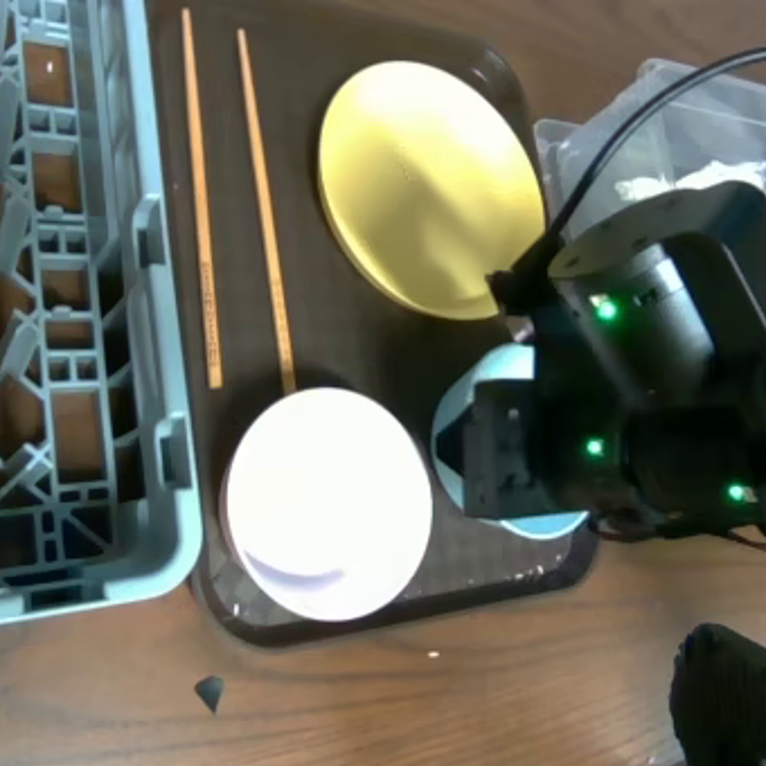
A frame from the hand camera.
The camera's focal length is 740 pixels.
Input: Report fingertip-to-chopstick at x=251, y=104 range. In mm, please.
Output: 426
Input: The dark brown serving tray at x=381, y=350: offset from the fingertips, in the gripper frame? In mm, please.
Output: right by 46; down by 102; forward by 367
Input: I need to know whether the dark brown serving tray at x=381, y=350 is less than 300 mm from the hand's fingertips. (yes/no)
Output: No
